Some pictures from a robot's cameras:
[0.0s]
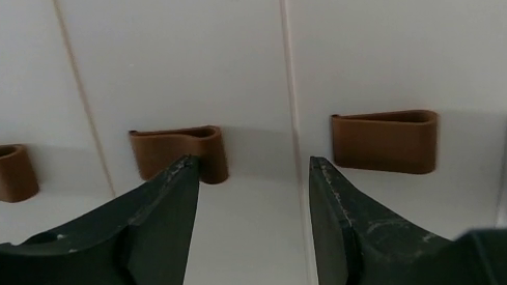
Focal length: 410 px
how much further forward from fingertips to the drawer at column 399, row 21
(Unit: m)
0.026 meters
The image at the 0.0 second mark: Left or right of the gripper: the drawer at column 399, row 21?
right
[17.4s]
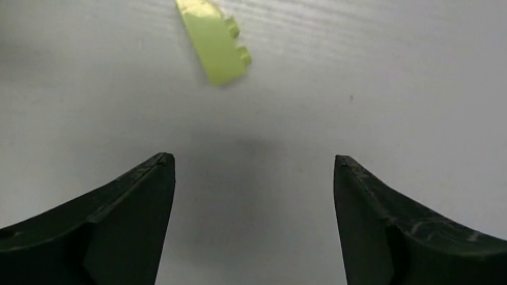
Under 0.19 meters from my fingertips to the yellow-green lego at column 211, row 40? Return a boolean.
true
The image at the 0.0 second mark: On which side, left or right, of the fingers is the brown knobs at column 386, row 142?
right
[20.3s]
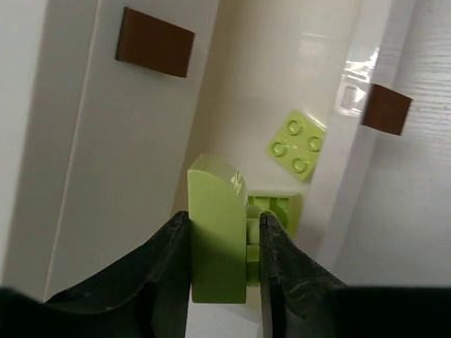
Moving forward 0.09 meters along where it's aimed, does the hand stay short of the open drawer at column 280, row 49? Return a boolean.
true
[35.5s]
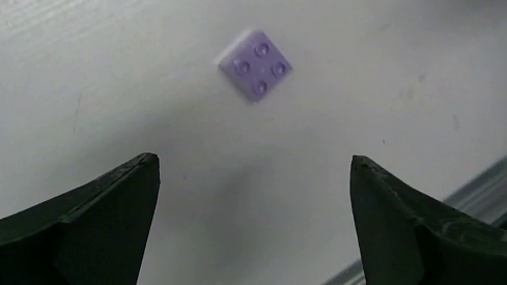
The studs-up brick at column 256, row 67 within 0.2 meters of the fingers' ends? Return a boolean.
true
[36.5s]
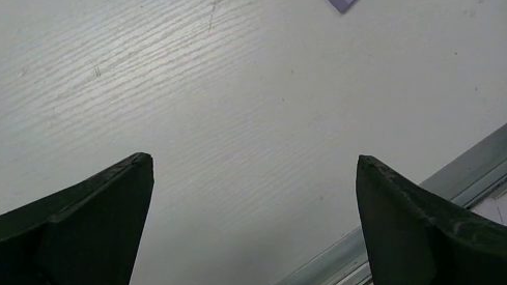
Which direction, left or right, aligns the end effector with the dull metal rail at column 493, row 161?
right
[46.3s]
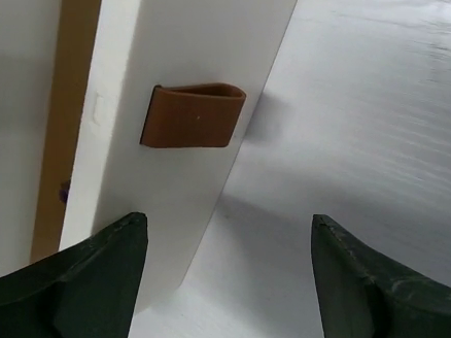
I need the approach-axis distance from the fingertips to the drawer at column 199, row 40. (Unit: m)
0.028 meters
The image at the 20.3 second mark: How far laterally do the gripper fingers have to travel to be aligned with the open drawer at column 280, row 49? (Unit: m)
0.030 meters to the right
